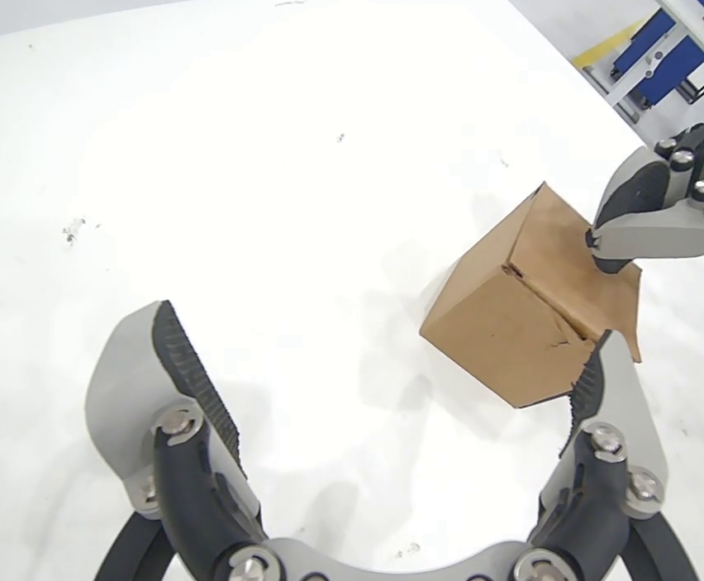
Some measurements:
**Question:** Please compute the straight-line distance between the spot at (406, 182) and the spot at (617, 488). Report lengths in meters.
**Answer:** I'd say 0.257 meters.

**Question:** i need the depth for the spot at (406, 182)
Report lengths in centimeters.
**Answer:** It's about 29.5 centimeters away.

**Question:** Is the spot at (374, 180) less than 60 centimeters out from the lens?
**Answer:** Yes.

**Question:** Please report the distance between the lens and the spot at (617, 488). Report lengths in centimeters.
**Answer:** Maybe 6.6 centimeters.

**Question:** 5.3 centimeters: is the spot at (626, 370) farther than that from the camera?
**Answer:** Yes.

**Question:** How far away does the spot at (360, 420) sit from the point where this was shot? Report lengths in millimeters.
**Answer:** The spot at (360, 420) sits about 201 millimeters away.

